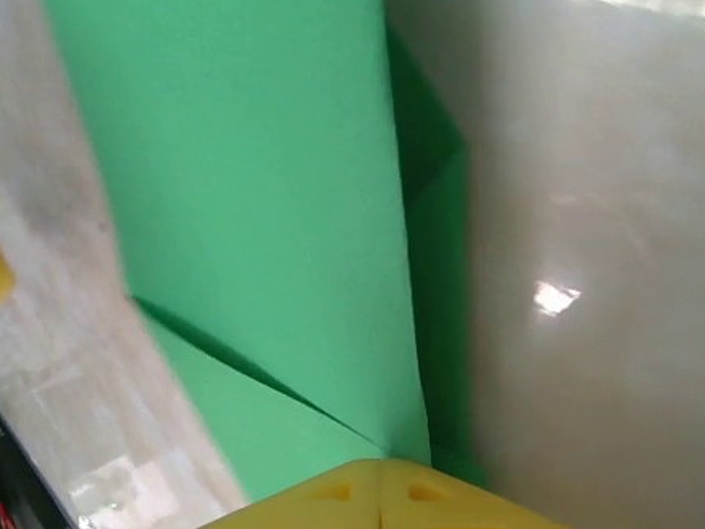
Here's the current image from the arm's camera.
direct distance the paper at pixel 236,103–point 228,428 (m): 0.079
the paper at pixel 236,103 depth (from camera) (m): 0.106
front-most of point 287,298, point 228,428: point 287,298
